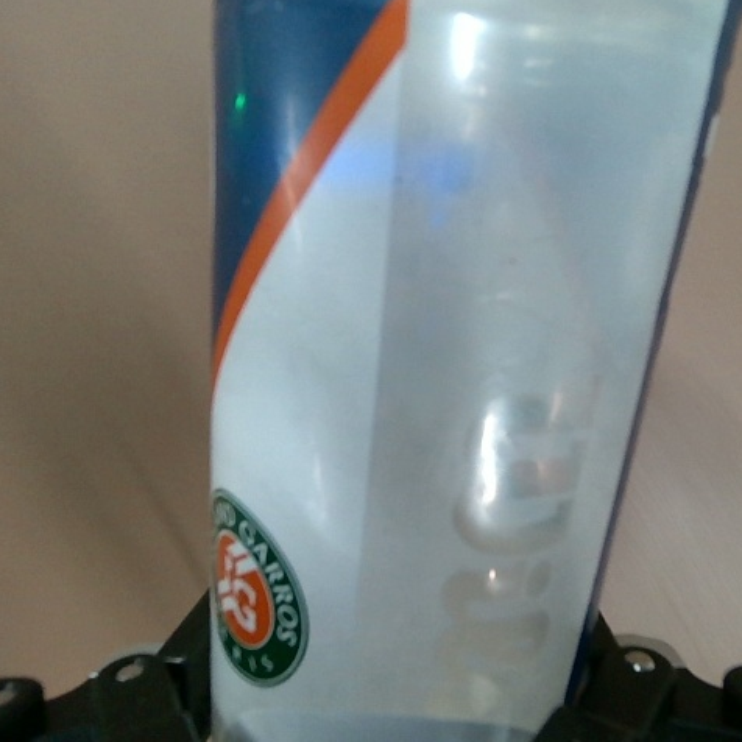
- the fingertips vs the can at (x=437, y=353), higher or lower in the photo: lower
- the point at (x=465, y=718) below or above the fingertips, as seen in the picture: below
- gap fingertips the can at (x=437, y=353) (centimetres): 10.7
